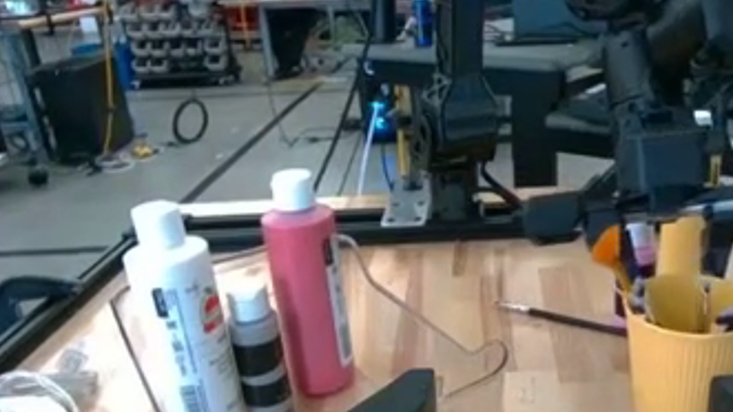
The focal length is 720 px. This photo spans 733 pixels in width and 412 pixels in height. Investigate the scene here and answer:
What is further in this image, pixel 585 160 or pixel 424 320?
pixel 585 160

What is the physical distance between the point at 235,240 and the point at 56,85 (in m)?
3.408

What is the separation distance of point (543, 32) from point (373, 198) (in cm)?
54.1

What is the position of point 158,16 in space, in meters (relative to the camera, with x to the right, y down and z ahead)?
(-1.297, -1.204, 5.112)

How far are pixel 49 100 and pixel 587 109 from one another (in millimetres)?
3499

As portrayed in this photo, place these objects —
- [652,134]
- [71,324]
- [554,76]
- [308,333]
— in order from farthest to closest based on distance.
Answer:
1. [554,76]
2. [71,324]
3. [308,333]
4. [652,134]

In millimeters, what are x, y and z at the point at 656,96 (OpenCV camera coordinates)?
(181, -70, 432)

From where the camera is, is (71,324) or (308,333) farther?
(71,324)

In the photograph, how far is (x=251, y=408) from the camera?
21.23 inches

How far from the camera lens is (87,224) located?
3.359 meters

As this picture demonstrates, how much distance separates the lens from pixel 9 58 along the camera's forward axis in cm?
400.1

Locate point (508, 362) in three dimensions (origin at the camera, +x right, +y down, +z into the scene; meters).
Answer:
(0.117, 0.129, 0.576)

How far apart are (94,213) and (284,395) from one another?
3.145 m

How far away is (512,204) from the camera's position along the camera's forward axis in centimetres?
87.5

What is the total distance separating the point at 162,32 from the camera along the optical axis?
514.3 cm

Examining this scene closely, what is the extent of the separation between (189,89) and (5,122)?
55.71 inches

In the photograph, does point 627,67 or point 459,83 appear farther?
point 459,83

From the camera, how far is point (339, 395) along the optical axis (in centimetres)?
56.6

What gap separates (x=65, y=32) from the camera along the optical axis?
4852 mm

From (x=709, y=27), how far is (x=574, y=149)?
2.281ft

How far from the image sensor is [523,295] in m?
0.681

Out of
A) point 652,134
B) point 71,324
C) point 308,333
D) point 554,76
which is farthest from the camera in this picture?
point 554,76

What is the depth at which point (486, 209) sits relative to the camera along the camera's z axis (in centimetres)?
87.7
